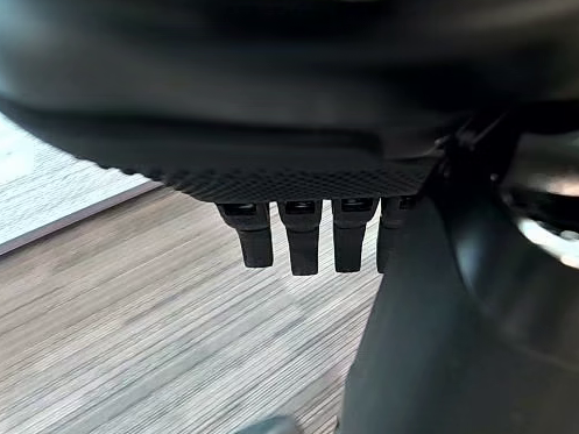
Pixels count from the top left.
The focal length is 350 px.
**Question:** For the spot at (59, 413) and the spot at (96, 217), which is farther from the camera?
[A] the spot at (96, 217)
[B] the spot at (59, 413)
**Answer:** [A] the spot at (96, 217)

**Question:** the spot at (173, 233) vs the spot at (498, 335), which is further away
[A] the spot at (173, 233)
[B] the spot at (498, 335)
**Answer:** [A] the spot at (173, 233)

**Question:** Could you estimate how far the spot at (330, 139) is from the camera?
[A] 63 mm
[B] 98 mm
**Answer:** [A] 63 mm

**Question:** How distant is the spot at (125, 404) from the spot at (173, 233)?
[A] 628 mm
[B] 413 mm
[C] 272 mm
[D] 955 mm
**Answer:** [C] 272 mm

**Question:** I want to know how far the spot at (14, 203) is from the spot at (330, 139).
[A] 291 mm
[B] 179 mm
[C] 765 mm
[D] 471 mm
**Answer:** [C] 765 mm

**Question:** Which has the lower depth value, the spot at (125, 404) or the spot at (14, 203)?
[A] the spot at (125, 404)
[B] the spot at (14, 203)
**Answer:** [A] the spot at (125, 404)

